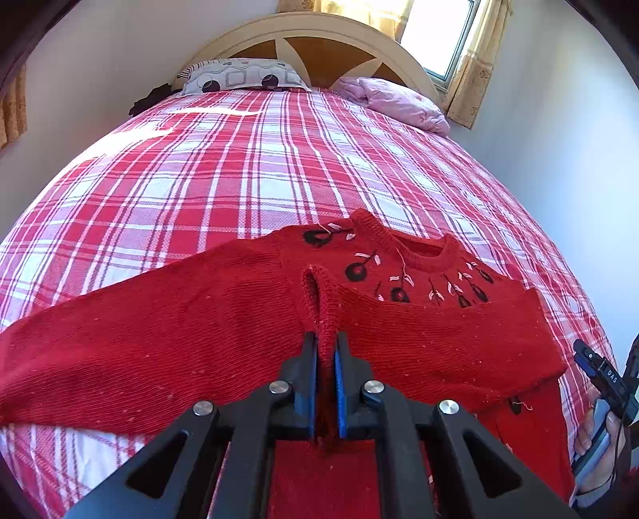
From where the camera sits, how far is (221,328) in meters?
0.170

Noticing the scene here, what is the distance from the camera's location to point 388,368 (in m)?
0.165

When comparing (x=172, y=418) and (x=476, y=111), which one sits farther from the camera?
(x=476, y=111)

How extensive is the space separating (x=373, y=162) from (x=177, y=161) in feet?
1.261

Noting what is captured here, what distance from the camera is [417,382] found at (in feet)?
0.537

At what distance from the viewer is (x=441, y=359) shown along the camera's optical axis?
0.182 meters

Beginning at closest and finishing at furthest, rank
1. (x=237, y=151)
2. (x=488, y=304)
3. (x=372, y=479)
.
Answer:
(x=372, y=479)
(x=488, y=304)
(x=237, y=151)

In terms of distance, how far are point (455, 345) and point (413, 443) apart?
0.178 m

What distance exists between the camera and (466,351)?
0.637 ft

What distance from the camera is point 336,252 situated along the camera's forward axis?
0.820 ft

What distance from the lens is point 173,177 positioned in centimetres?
29.1

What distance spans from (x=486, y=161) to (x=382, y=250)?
2257mm

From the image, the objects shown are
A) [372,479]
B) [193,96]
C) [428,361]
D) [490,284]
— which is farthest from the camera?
[193,96]

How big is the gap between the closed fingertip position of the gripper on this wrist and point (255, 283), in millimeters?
95

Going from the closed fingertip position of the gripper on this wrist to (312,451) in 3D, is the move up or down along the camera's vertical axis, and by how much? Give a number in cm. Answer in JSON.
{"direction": "down", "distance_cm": 7.2}

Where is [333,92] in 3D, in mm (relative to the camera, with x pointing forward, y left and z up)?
(1140, -67, 1066)

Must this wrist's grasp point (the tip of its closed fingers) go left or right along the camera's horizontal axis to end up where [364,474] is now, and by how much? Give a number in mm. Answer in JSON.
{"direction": "right", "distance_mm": 28}

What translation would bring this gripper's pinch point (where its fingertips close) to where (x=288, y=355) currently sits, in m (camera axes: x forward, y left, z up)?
(0.038, 0.023, -0.023)

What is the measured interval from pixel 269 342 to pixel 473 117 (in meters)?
2.063

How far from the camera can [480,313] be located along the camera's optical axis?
0.772 feet

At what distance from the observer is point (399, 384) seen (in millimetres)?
159

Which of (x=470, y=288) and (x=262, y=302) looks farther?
(x=470, y=288)

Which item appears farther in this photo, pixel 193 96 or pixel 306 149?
pixel 193 96

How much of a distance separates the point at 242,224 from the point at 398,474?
0.259 meters

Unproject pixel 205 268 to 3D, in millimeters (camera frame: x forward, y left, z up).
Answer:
(203, 104, 6)

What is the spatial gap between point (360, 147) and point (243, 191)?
366mm

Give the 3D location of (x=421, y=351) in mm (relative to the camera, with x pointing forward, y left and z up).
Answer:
(182, -81, -63)
